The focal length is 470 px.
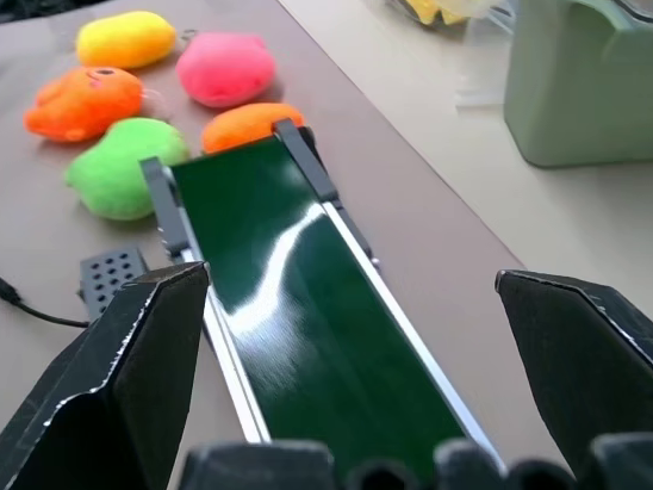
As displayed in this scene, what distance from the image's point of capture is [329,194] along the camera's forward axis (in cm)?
30.0

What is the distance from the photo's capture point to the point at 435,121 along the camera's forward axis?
0.454 m

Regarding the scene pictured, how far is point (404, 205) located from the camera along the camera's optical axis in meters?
0.385

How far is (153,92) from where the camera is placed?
0.471 m

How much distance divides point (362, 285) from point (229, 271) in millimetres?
75

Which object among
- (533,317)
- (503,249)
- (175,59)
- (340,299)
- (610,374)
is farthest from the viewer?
(175,59)

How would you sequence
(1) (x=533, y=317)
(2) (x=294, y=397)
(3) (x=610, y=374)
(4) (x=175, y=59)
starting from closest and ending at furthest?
(3) (x=610, y=374)
(1) (x=533, y=317)
(2) (x=294, y=397)
(4) (x=175, y=59)

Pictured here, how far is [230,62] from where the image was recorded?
45.3 centimetres

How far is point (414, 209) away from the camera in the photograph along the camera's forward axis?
38.2 cm

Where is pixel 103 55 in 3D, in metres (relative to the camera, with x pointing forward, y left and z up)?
(0.505, 0.239, 0.203)

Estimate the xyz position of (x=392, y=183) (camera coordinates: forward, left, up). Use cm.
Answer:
(40.2, -5.5, 5.2)

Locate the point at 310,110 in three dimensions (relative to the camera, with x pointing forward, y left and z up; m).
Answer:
(0.472, 0.016, 0.133)

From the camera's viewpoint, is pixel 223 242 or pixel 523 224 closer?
pixel 223 242

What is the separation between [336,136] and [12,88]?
36.8 cm

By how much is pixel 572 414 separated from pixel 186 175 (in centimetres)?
28.7

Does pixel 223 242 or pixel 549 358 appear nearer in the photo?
pixel 549 358

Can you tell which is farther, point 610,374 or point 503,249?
point 503,249

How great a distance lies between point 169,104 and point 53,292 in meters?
0.234

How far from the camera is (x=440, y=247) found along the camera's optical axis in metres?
0.356

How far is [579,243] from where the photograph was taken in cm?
35.1

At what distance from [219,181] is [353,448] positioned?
19.1 cm

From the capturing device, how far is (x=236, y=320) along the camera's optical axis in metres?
0.245

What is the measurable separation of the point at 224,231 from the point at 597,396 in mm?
240
